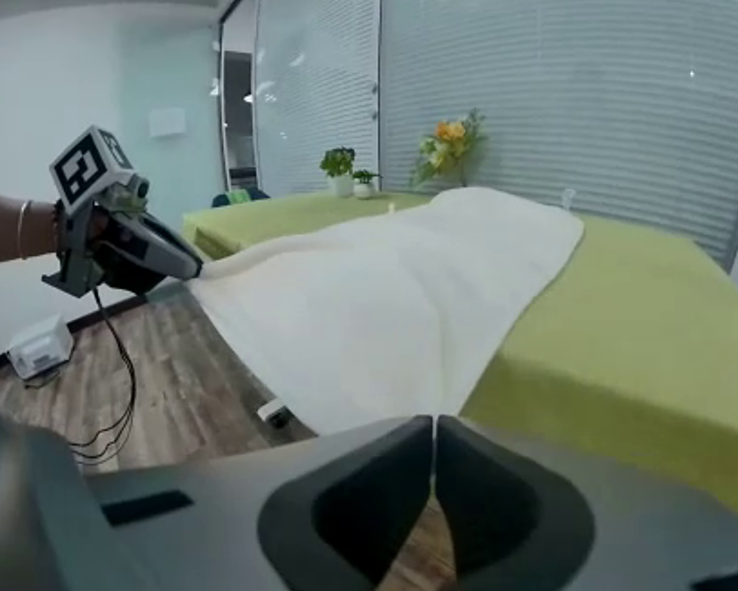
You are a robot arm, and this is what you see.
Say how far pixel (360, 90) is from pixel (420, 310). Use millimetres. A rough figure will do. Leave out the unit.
1039
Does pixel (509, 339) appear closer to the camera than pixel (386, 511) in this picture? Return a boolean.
false
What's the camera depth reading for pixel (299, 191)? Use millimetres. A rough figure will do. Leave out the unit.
1403
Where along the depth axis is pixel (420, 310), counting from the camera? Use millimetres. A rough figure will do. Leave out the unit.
170
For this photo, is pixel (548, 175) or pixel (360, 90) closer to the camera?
pixel (548, 175)
